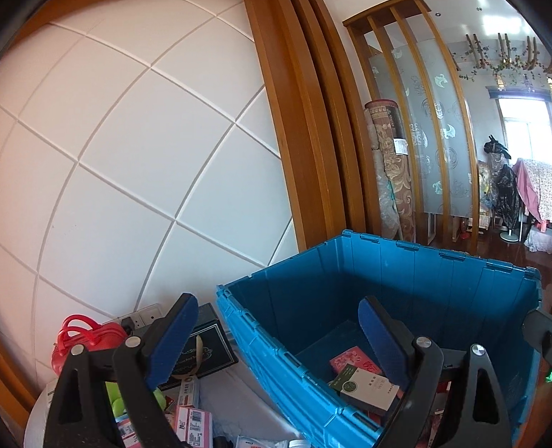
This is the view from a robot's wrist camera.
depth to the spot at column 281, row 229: 35.8 in
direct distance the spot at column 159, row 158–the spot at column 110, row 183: 7.4 in
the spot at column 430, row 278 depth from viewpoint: 15.3 in
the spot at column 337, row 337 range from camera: 22.9 in
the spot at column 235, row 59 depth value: 28.0 in
